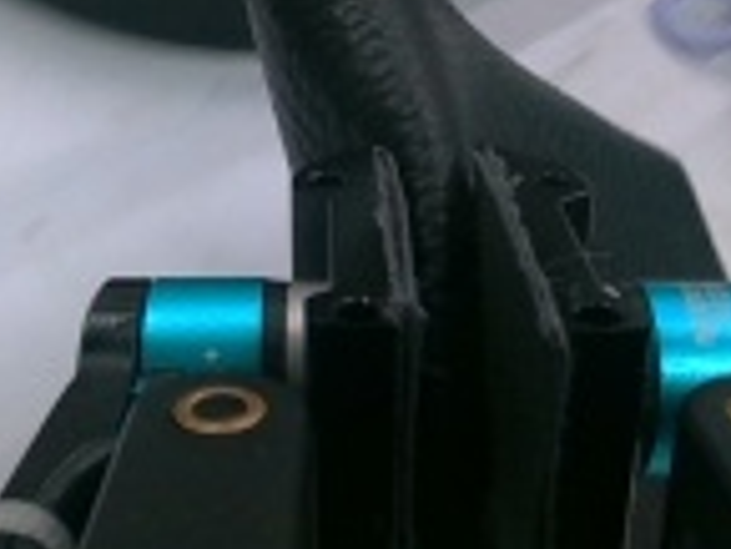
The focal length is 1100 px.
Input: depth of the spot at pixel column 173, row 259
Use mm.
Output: 201
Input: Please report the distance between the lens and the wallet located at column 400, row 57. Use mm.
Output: 123
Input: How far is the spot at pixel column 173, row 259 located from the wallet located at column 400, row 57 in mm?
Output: 90
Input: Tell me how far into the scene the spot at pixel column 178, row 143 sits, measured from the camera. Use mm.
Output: 222
